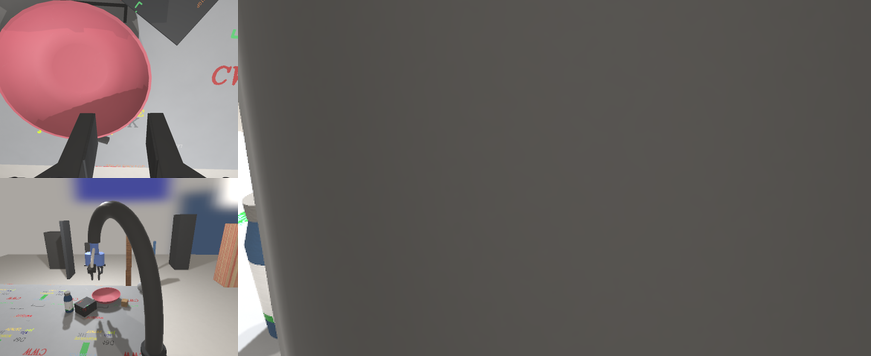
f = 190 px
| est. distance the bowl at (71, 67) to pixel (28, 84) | 57 millimeters. |
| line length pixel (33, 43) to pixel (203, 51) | 200 millimeters. |
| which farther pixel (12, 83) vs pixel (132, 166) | Pixel (132, 166). |
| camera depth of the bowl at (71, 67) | 242 millimeters. |
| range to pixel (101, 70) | 244 millimeters. |
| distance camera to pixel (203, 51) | 235 millimeters. |
